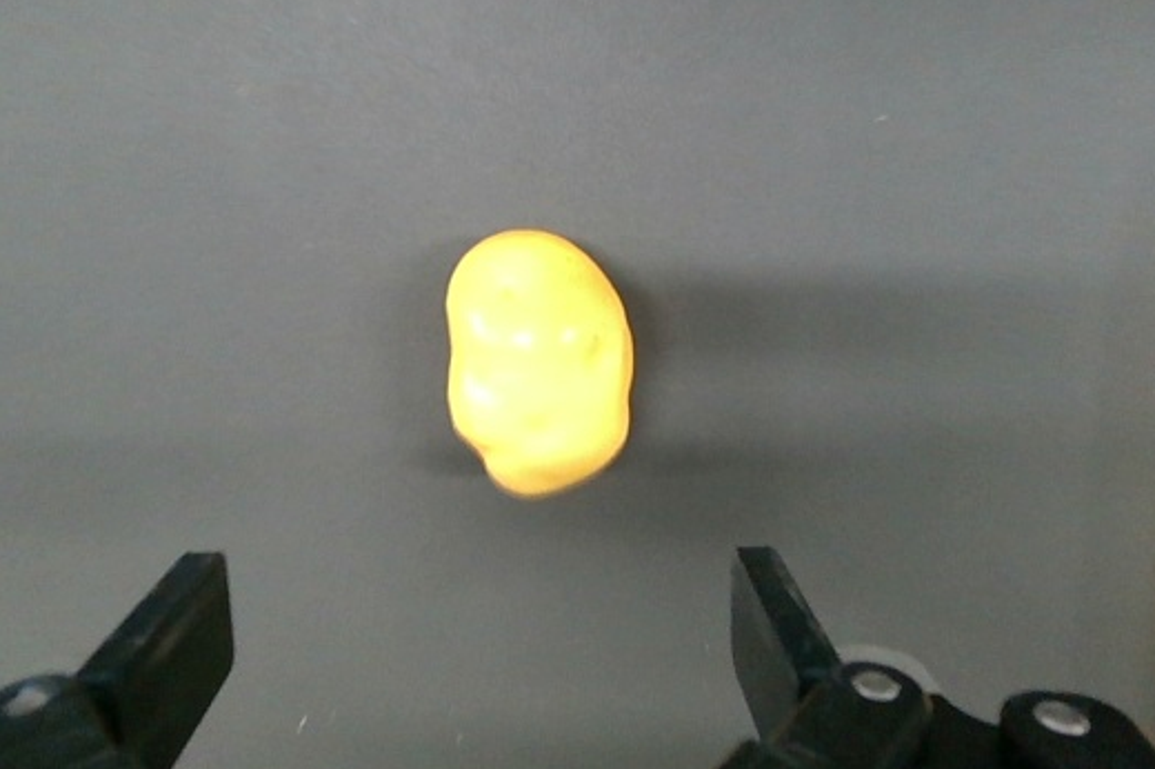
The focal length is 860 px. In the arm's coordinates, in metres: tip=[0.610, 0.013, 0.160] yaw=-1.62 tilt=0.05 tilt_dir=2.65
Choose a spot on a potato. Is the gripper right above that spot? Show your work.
Potato: at (536, 363)
Where the gripper would land: (514, 422)
Gap right in the picture: about 0.008 m
Gap up in the picture: about 0.020 m
Picture right, in the arm's axes = (cos(yaw), sin(yaw)) = (cos(-1.62), sin(-1.62)) = (-0.049, -0.999)
Picture up, in the arm's axes = (-sin(yaw), cos(yaw)) = (0.999, -0.049)
Move = gap right * picture right + gap up * picture up = 0.008 * (-0.049, -0.999) + 0.020 * (0.999, -0.049) = (0.020, -0.009) m
New position = tip + move = (0.610, 0.013) + (0.020, -0.009) = (0.630, 0.004) m
Distance to move = sqrt(0.020^2 + (-0.009)^2) = 0.022 m
Lined up (within 0.02 m)? 0.022 >= 0.02, so no
